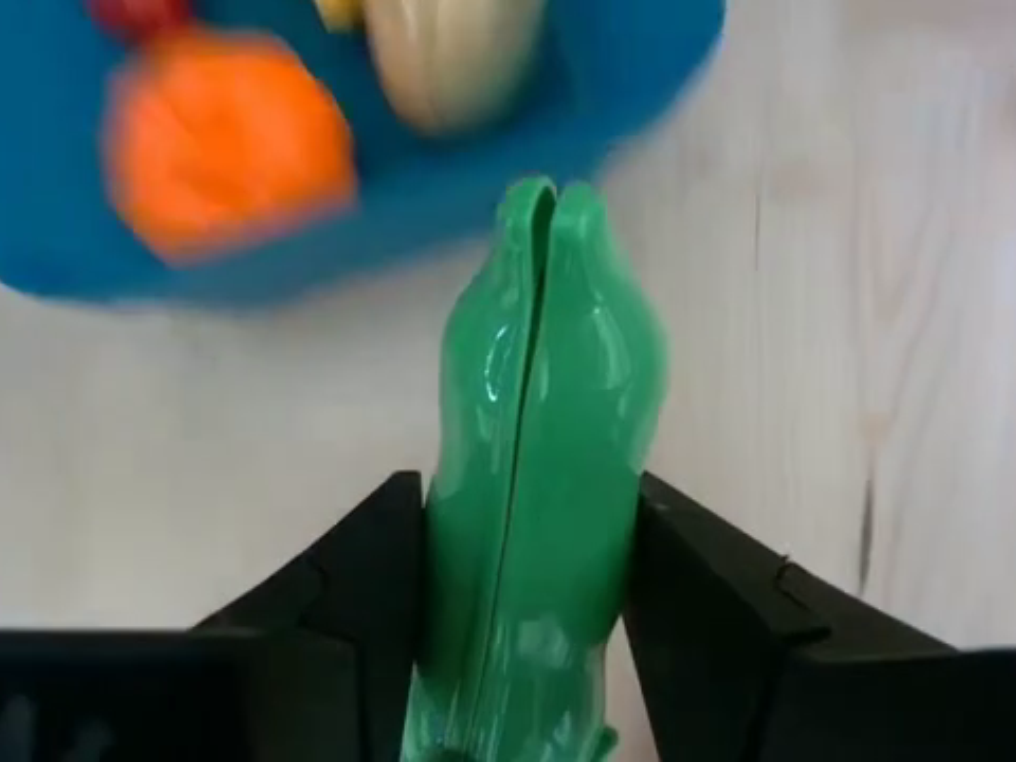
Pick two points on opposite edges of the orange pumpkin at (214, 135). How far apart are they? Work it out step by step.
Real size ≈ 4.6 cm
Edges: (110, 170), (331, 97)
Size in the image = √((331 - 110)² + (170 - 97)²) = 233 px
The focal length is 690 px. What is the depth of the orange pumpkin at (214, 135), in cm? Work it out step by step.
Depth = focal length · real size / size in the image = 690 · 4.6 / 233 = 13.6 cm
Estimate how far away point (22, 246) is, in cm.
11.6
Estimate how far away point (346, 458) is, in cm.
16.7
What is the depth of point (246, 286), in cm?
15.0
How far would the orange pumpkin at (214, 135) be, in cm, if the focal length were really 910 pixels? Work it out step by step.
Depth = focal length · real size / size in the image = 910 · 4.6 / 233 = 18.0 cm
